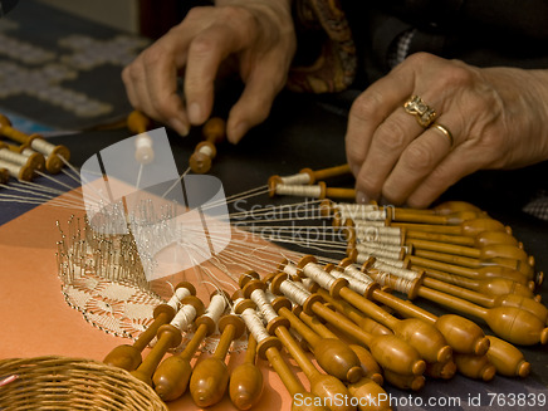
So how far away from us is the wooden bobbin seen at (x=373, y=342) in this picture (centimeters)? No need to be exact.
Approximately 61 centimeters.

